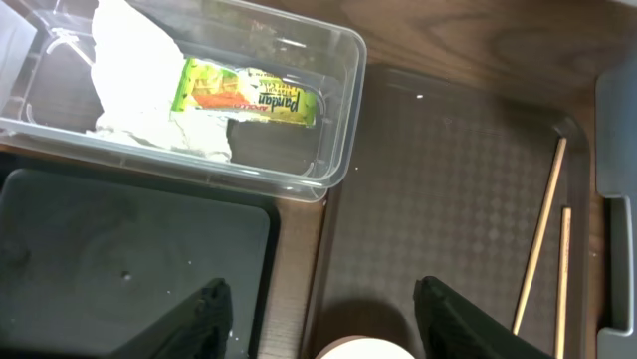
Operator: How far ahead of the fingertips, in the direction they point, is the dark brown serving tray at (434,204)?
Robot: 23.9 cm.
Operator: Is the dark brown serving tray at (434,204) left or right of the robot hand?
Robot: Right.
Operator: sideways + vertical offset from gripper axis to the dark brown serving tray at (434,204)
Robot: Right by 12.6 cm, down by 10.9 cm.
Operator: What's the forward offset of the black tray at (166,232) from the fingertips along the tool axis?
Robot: 18.9 cm.
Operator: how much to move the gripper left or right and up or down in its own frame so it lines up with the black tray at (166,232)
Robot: Left by 15.0 cm, down by 11.2 cm.
